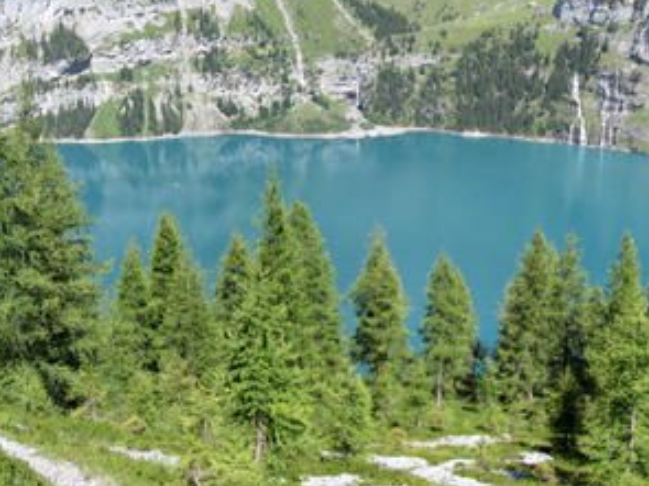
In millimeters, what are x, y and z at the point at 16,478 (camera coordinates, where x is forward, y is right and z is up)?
(12818, -5600, -4281)

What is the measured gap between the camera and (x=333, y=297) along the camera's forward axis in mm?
36468

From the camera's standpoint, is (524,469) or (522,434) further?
(522,434)

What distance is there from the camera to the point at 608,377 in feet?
79.8

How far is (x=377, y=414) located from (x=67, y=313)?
24.4m

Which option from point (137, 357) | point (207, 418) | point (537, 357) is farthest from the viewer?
point (537, 357)

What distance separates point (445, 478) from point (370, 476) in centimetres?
490

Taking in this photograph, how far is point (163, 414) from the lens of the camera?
32.0m

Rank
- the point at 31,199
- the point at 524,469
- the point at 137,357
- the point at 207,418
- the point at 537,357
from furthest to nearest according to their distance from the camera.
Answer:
the point at 537,357
the point at 137,357
the point at 524,469
the point at 207,418
the point at 31,199

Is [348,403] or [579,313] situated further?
[579,313]

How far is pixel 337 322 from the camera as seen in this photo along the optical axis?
36.9 metres

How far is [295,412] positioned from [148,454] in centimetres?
435

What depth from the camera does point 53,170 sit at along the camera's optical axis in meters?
21.1

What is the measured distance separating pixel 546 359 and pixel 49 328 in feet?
111

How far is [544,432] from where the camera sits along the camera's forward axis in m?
41.9

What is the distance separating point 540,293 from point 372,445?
16782 mm

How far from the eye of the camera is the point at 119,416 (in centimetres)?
2898

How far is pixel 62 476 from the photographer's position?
15465mm

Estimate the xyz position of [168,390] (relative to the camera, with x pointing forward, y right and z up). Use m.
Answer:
(32.08, -7.19, -6.80)

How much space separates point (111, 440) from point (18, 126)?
9579 mm

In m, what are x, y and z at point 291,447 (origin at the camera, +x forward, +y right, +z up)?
(20.76, -0.96, -6.16)

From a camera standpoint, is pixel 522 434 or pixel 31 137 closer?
pixel 31 137
